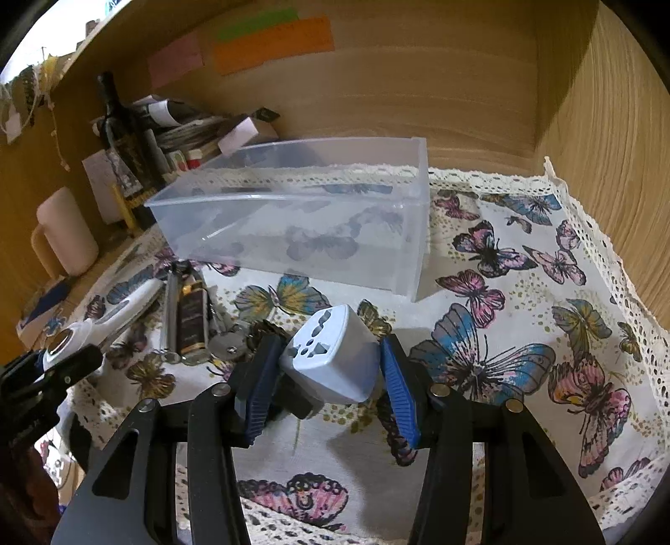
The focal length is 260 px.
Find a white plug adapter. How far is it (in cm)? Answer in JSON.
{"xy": [331, 356], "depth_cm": 9.1}
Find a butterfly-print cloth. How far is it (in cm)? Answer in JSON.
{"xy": [529, 309], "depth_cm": 14.8}
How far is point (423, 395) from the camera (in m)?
0.072
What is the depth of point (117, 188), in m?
0.324
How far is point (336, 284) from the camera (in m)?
0.197
